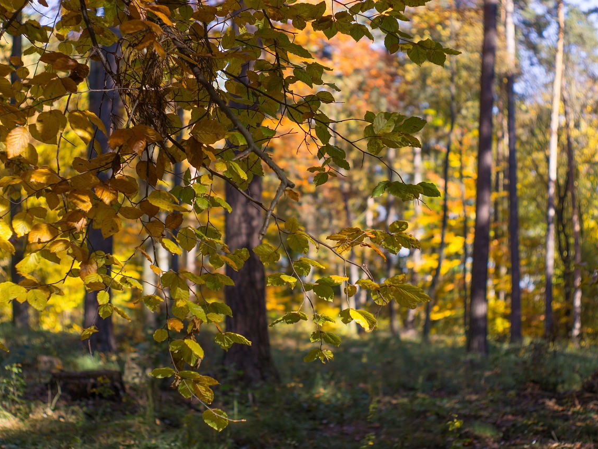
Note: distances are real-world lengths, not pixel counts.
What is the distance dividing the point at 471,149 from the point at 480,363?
12.6 meters

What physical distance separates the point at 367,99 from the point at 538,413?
13251mm

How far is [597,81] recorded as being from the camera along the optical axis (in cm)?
1811

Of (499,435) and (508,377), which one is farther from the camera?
(508,377)

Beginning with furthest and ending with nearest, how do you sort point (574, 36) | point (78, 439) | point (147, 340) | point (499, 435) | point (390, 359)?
point (574, 36)
point (390, 359)
point (147, 340)
point (499, 435)
point (78, 439)

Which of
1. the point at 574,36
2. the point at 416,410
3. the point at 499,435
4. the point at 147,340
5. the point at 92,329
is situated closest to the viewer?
the point at 92,329

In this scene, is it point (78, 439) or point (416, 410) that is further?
point (416, 410)

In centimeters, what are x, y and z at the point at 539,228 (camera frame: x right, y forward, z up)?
(1149, 2541, -20)

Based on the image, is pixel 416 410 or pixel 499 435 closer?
pixel 499 435

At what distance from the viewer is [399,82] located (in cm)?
1770

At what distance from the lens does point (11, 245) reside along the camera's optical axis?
1.53 m

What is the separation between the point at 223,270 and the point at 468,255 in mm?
8777

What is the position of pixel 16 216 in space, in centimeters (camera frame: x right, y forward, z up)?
(-88, 164, 2)

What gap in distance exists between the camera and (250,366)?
706 cm

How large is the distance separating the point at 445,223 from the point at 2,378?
12.5 meters

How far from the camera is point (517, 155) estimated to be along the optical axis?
71.1 feet

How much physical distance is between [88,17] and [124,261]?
90 centimetres

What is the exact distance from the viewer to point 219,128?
1647 mm

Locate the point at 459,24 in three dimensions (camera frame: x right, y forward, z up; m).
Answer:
(4.68, 15.44, 5.82)

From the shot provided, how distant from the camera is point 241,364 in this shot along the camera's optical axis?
7.06 metres

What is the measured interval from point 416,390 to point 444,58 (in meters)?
6.77

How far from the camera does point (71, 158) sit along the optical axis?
38.7 feet

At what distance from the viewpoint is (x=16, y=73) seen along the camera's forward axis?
1.99m
